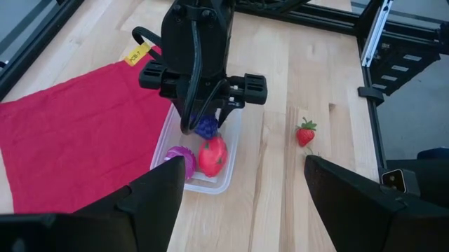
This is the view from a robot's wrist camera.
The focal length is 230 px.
1. side-to-side offset of the red strawberry at pixel 304,131 from fingertips
In meters, please. Reply in plain English.
The sideways correction needed to align the end effector with the red strawberry at pixel 304,131 is 0.136 m right.
2. Tell me the along-axis distance from the gripper's tips to the red strawberry at pixel 304,131. In meters, please. Reply in plain English.
Counting only the direction the gripper points, the red strawberry at pixel 304,131 is ahead of the jaw tips by 0.301 m.
